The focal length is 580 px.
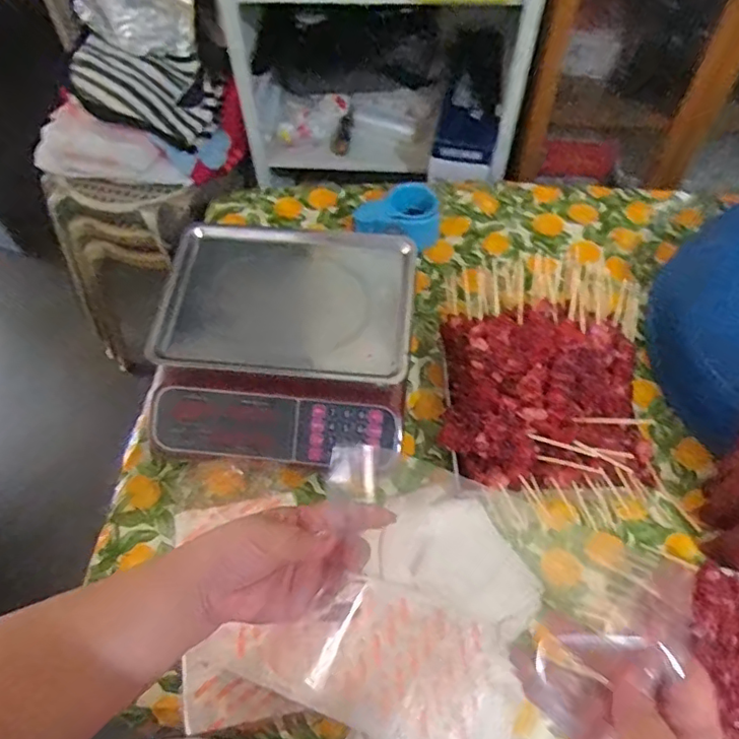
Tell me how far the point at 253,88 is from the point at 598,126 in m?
0.65

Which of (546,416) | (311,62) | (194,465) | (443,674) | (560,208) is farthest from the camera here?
(311,62)

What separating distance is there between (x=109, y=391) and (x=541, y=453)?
139.6cm

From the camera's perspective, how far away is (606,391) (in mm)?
693

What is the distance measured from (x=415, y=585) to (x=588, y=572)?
0.676 feet

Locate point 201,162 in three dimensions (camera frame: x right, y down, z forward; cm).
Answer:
(-33.3, -40.0, 118.6)

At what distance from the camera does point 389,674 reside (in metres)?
0.58

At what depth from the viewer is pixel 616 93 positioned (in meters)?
1.13

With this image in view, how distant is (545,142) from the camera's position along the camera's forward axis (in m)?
1.18

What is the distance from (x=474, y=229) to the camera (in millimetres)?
971

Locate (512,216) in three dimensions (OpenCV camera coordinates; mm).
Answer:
(230, -242, 981)

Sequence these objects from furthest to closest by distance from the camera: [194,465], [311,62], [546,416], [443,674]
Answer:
[311,62] > [194,465] > [546,416] > [443,674]

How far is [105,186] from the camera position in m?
1.21

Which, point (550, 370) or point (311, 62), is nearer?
point (550, 370)

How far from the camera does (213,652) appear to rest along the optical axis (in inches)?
24.43

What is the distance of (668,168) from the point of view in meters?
1.18

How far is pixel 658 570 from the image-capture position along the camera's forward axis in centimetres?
65.2

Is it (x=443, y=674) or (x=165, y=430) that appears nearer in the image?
(x=443, y=674)

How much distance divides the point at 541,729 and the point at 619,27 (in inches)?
42.41

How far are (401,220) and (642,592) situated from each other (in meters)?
0.61

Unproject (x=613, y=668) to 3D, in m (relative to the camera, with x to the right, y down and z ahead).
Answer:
(0.137, 0.169, 0.314)

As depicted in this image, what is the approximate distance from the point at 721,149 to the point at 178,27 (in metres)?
1.05

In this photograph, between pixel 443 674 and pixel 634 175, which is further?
pixel 634 175
